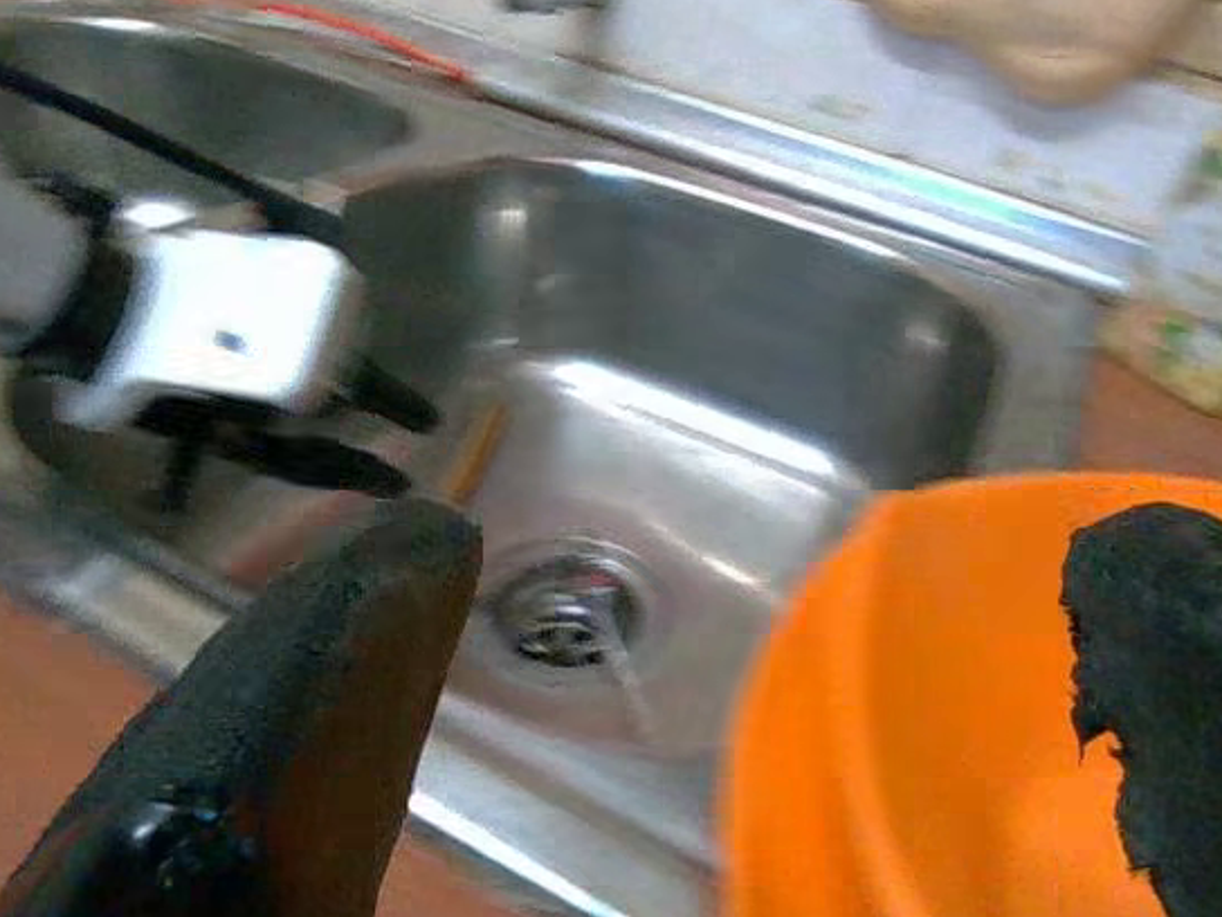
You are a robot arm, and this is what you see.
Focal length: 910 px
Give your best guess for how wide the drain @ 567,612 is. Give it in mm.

Roughly 78 mm.

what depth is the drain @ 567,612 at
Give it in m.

Roughly 0.482 m.

